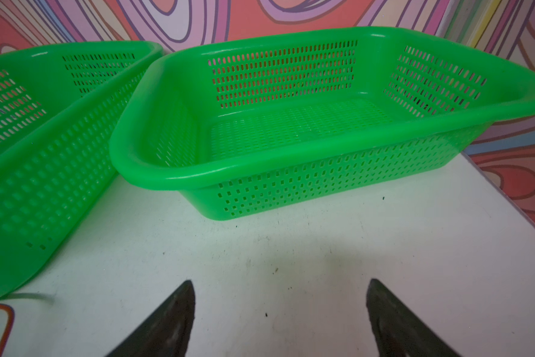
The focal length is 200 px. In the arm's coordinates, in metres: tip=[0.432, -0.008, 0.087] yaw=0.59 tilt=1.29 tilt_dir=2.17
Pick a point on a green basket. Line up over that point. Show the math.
Green basket: pixel (260, 124)
Where the gripper would land: (282, 333)
Error right in the image ≈ -0.037 m
Error up in the image ≈ 0.264 m
Image right, in the arm's axes = (cos(yaw), sin(yaw)) = (cos(0.59), sin(0.59)) = (0.831, 0.556)
Image up, in the arm's axes = (-sin(yaw), cos(yaw)) = (-0.556, 0.831)
Move = error right × image right + error up × image up = -0.037 × (0.831, 0.556) + 0.264 × (-0.556, 0.831) = (-0.178, 0.199) m
Goal = tip + move = (0.432, -0.008) + (-0.178, 0.199) = (0.254, 0.191) m
Distance to move = √((-0.178)² + 0.199²) = 0.267 m
Lined up already (within 0.02 m)? 0.267 ≥ 0.02, so no
